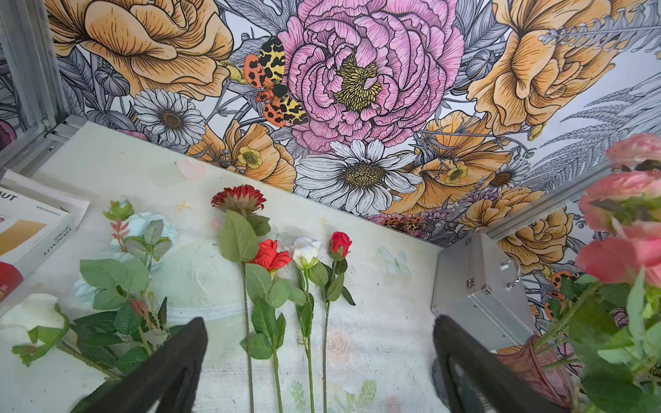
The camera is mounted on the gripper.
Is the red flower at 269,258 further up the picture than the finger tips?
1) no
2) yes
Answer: 2) yes
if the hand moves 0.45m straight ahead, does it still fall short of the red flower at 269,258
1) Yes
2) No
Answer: 2) No
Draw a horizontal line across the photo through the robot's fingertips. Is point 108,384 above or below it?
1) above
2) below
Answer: 2) below
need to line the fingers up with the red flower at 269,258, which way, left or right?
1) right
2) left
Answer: 2) left
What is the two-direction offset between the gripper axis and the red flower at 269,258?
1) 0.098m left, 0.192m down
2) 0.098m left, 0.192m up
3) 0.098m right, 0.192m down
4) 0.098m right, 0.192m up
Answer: 1) 0.098m left, 0.192m down
